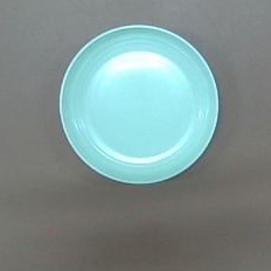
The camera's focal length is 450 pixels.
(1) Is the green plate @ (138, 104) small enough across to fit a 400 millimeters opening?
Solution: Yes
